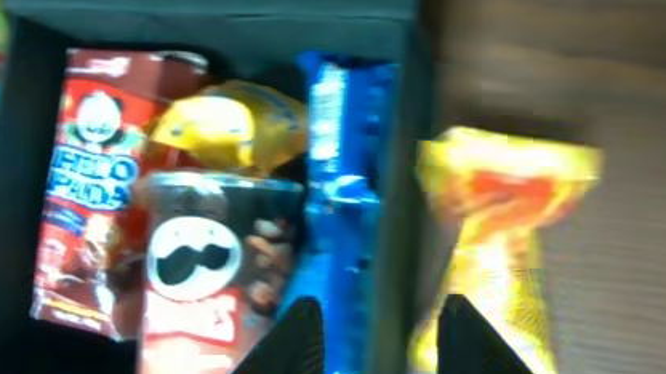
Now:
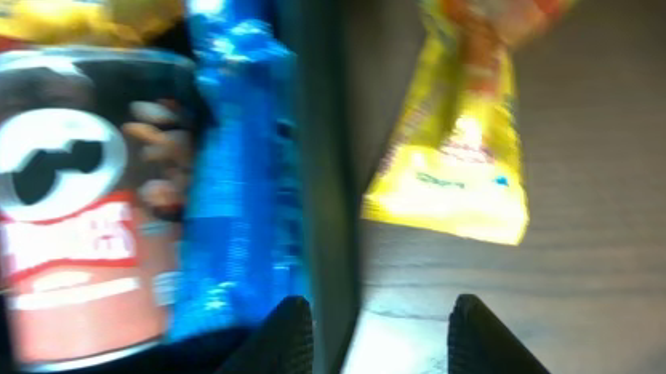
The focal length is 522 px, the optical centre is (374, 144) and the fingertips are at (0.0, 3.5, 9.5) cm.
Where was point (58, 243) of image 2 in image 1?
[182, 319]
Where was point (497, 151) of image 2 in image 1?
[522, 322]
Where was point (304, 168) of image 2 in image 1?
[375, 298]
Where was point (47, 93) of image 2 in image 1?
[200, 206]
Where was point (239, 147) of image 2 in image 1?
[327, 273]
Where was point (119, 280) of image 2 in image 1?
[218, 355]
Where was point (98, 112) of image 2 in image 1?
[231, 226]
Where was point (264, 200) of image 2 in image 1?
[341, 319]
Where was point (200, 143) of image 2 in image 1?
[299, 260]
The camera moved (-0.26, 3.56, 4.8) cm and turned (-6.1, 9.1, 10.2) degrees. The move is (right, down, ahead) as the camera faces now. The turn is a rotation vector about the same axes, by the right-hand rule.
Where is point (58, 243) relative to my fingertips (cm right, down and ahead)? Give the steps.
In image 1: (182, 319)
Lens distortion: small
Corrected for the turn = (182, 319) rotated by (6.1, -9.1, -10.2) degrees = (122, 308)
Shift in y = 308 − 243 = 65 px
Pixels from centre = 308 − 144 = 164 px
Depth = (focal length × move down − pixels from centre × move ahead) / shift = (522 × 3.56 − 164 × 4.8) / 65 = (1858.32 − 787.2) / 65 = 1071.12 / 65 = 16.5 cm
Right of the camera = (x − centre x) × depth / focal length = (58 − 374) × 16.5 / 522 = -10.0 cm
Down from the camera = (y − centre y) × depth / focal length = (243 − 144) × 16.5 / 522 = 3.1 cm
From the fingertips = (right, down, depth) − fingertips = (-10.0, 3.1, 16.5) − (0.0, 3.5, 9.5) = (-10.0, -0.4, 7.0) cm
Between the fingers? no
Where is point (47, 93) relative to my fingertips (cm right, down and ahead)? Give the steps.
In image 1: (200, 206)
Lens distortion: small
Corrected for the turn = (200, 206) rotated by (6.1, -9.1, -10.2) degrees = (115, 192)
Shift in y = 192 − 93 = 99 px
Pixels from centre = 192 − 144 = 48 px
Depth = (focal length × move down − pixels from centre × move ahead) / shift = (522 × 3.56 − 48 × 4.8) / 99 = (1858.32 − 230.4) / 99 = 1627.92 / 99 = 16.4 cm
Right of the camera ≈ -10.4 cm
Down from the camera ≈ -1.6 cm
From the fingertips = (right, down, depth) − fingertips = (-10.4, -1.6, 16.4) − (0.0, 3.5, 9.5) = (-10.4, -5.1, 6.9) cm
Between the fingers? no
